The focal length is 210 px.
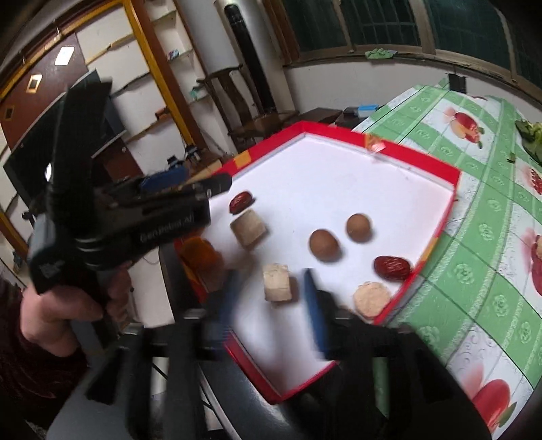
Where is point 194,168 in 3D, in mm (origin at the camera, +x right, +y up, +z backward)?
(-592, 440, -1551)

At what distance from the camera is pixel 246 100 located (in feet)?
4.895

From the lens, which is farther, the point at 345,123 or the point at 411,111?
the point at 345,123

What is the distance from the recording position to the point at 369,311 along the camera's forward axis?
0.353 feet

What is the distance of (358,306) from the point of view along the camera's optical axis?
0.370ft

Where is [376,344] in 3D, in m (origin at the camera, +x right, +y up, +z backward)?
(0.043, -0.048, -0.065)

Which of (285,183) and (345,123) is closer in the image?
(285,183)

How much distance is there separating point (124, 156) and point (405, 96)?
6.232 feet

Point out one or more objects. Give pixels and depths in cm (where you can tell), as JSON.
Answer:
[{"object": "pale chunk", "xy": [277, 283], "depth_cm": 13.2}, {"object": "red-rimmed white tray", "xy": [453, 176]}]

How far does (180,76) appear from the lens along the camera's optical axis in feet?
4.522

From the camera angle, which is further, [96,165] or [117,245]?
[96,165]

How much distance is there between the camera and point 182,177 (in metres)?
0.209

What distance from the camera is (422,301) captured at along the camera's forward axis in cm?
11.5

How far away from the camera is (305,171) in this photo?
0.830 ft

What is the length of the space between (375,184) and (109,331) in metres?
0.284

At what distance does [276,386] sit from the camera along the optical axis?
0.333 feet

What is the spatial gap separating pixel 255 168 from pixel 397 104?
0.296 metres

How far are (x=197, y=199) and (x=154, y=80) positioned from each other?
6.147 feet
